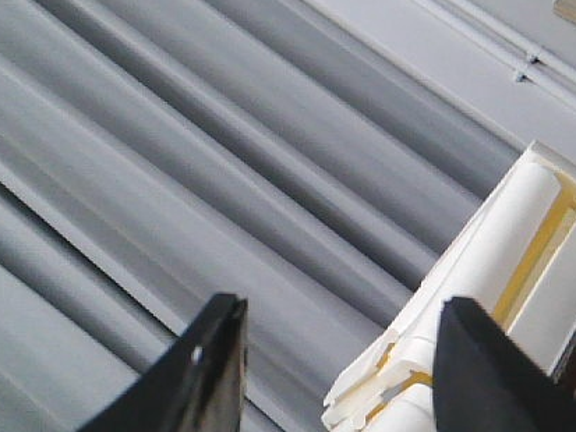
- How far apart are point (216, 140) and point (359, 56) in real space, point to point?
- Straight line: 27.1 centimetres.
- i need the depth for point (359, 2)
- 111.8 centimetres.
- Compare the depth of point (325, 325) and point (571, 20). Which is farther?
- Point (571, 20) lies farther out.
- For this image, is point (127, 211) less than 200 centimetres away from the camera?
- yep
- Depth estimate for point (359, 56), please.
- Looks like 109.5 centimetres.
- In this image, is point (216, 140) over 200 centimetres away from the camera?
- nope
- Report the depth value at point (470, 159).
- I'd estimate 104.1 centimetres.
